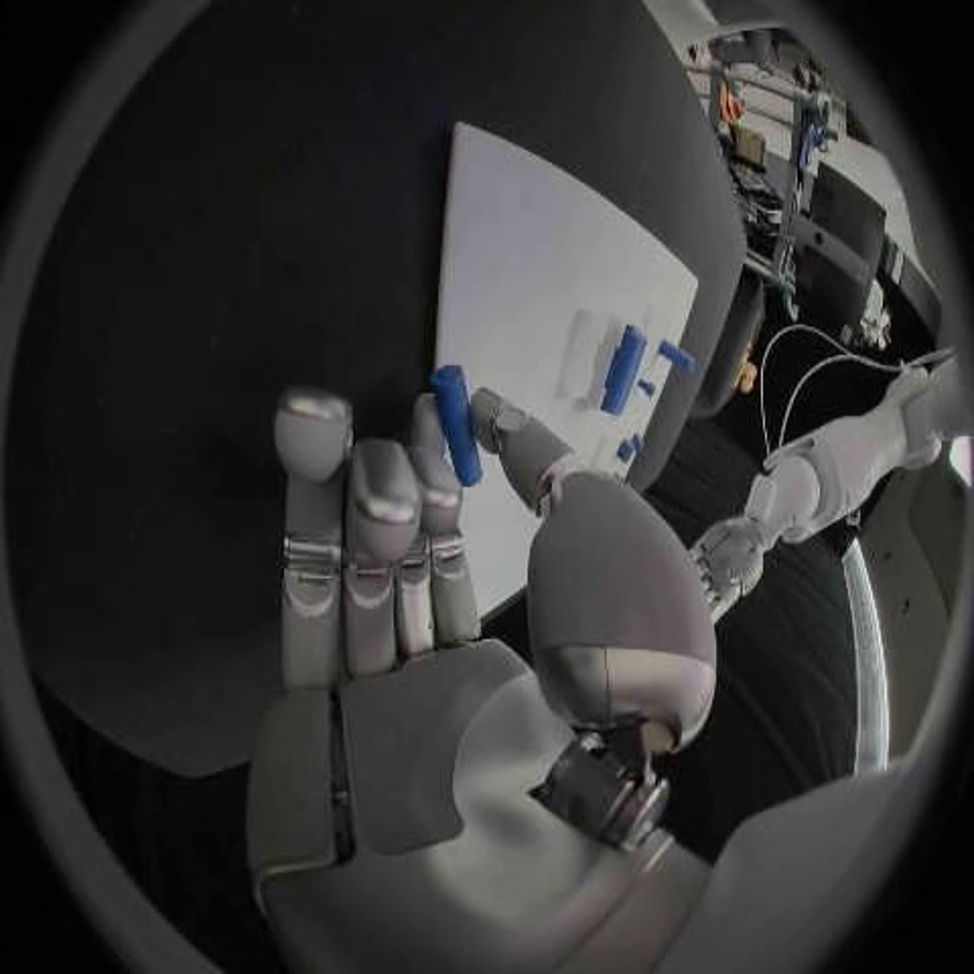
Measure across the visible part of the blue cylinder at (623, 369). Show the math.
Actual size: about 6.3 cm
Edges: (609, 413), (638, 328)
Size in the image = sqrt((638 - 609)^2 + (413 - 328)^2) = 90 px
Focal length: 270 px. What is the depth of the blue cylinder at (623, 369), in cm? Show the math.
Distance from the camera = focal length * actual size / size in the image = 270 * 6.3 / 90 = 18.9 cm
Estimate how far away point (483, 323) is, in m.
0.142
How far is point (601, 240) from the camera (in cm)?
15.1
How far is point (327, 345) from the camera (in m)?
0.106
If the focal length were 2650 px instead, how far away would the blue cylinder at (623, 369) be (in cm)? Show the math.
Distance from the camera = focal length * actual size / size in the image = 2650 * 6.3 / 90 = 185.5 cm
